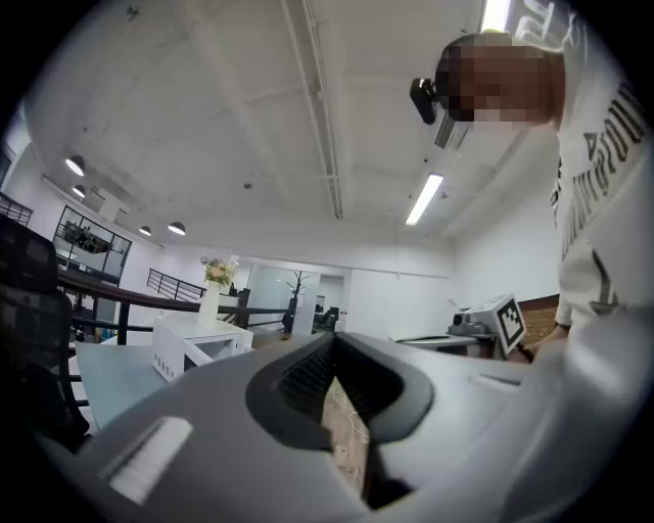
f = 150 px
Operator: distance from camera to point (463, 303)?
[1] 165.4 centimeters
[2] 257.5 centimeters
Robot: [2]
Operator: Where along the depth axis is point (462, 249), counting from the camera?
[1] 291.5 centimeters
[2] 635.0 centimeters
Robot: [1]
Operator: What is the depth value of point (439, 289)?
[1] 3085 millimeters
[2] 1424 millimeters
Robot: [1]
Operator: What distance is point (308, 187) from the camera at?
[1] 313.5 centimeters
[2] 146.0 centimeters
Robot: [1]
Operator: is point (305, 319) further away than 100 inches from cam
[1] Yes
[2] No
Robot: [1]
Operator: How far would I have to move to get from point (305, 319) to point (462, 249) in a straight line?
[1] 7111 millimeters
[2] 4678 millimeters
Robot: [2]
